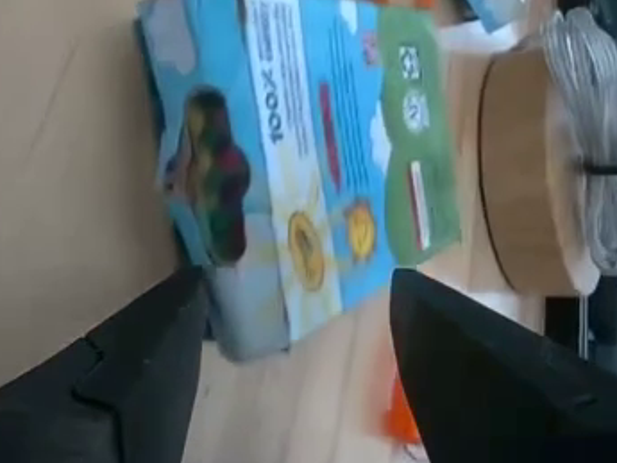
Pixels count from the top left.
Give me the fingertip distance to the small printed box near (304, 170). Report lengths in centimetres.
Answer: 2.4
